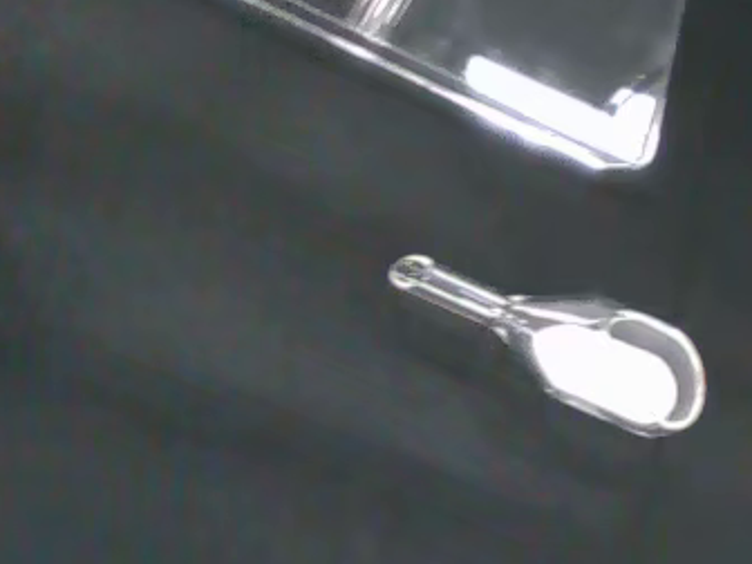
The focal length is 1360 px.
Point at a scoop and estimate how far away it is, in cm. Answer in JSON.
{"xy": [580, 350], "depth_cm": 43.2}
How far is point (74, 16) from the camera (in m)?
0.407
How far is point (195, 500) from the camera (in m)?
0.373
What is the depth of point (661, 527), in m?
0.433
